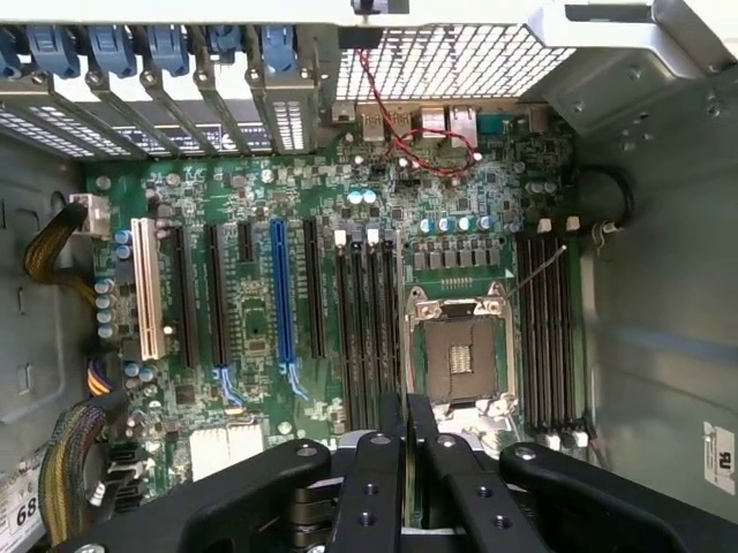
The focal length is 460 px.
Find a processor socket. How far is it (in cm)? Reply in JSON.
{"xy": [459, 357], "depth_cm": 31.2}
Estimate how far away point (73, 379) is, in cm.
26.5
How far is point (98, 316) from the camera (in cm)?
27.7
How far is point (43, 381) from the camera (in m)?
0.239
